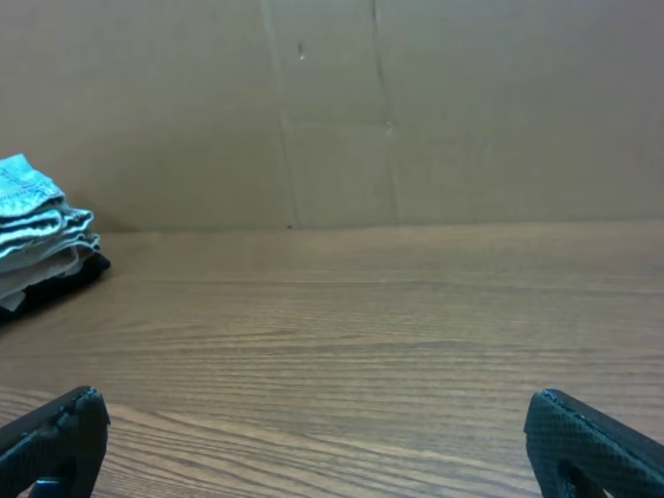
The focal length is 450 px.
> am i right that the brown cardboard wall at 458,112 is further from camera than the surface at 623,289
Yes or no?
yes
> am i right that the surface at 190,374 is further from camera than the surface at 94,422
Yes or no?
yes
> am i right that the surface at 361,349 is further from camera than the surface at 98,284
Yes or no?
no
